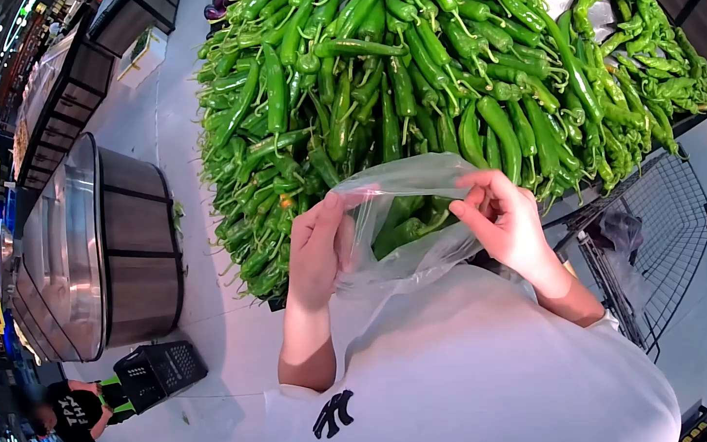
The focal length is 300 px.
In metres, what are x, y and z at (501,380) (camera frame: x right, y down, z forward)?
(0.129, 0.148, 0.220)

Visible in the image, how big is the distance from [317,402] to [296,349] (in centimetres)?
7.3

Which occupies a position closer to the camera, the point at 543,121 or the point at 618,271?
the point at 543,121

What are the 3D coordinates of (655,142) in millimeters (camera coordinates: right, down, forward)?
(748, -183, 439)

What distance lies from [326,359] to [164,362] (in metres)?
1.828

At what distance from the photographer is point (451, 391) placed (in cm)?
22.9

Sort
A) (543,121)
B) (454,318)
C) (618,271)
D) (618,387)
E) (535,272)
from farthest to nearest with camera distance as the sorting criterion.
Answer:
1. (618,271)
2. (543,121)
3. (454,318)
4. (535,272)
5. (618,387)

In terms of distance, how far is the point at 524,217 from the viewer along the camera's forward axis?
0.261m

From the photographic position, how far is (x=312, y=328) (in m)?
0.329

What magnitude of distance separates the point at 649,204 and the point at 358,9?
1.342 m

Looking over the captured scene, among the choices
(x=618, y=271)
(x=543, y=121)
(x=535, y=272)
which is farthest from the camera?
(x=618, y=271)

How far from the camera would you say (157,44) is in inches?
93.41

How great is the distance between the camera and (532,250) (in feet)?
0.888

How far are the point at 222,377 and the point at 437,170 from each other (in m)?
2.095

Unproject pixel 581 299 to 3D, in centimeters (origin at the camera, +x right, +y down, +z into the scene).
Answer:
(31.2, 11.8, 31.9)

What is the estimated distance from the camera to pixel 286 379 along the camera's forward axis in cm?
38.6

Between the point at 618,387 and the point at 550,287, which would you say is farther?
the point at 550,287

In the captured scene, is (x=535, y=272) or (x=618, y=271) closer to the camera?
(x=535, y=272)

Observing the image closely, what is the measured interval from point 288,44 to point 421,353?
1.743 feet

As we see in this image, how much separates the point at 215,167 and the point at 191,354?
5.948 feet

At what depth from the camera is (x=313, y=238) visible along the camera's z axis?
0.280 metres

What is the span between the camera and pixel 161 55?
2396mm

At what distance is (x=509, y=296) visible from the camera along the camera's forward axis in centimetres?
33.7
